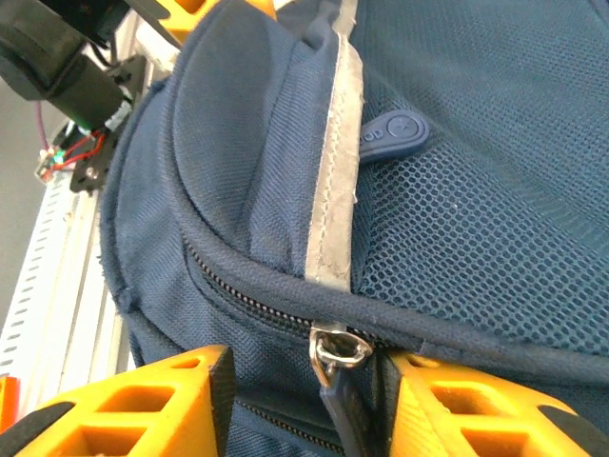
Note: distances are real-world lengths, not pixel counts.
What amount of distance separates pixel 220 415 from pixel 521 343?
0.208 ft

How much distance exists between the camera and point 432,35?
0.465 ft

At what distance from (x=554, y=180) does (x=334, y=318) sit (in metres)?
0.08

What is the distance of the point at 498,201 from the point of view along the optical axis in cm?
8.8

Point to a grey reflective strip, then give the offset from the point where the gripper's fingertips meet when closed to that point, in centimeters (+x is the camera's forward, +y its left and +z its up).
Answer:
[333,190], offset (-1.0, -0.5, 4.4)

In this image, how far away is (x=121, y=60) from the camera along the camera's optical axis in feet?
1.61

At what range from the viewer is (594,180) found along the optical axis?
0.11m

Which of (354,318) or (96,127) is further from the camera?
(96,127)

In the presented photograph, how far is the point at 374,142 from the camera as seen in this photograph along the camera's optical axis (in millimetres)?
93

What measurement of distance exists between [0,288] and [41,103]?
1.018ft

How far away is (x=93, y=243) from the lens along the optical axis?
1.131 feet

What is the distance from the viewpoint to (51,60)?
32.6cm

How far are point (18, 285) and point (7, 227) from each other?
9.9cm

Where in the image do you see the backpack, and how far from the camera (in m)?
(495,219), 0.085 m

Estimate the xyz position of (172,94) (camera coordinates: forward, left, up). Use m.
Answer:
(0.100, 0.036, 0.036)

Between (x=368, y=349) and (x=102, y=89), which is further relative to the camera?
(x=102, y=89)

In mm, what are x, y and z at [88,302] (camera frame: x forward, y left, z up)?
(311, 183, -63)

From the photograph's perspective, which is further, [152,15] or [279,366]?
[152,15]

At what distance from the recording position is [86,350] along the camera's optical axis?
0.944ft
